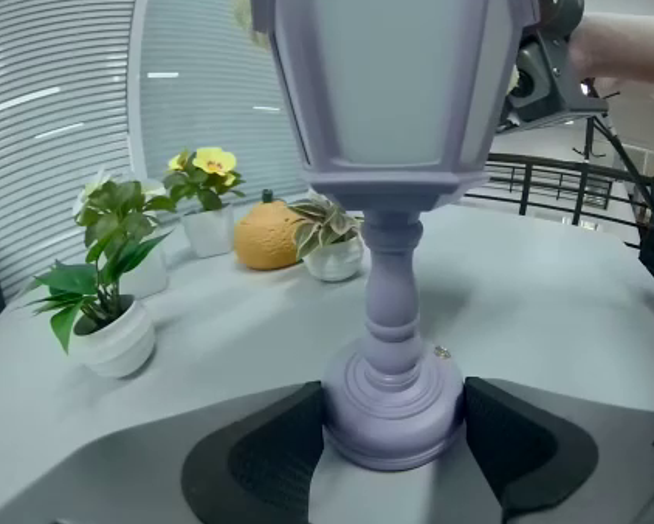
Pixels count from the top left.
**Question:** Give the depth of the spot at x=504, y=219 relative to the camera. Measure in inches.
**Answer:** about 15.1 inches

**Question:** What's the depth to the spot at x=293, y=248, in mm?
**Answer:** about 277 millimetres

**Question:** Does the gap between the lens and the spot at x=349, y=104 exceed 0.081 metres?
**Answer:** no

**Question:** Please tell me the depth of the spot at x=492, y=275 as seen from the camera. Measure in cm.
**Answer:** about 20.2 centimetres

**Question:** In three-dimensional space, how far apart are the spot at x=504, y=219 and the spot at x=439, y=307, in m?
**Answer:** about 0.367 metres

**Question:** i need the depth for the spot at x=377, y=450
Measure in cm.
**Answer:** about 7.7 centimetres

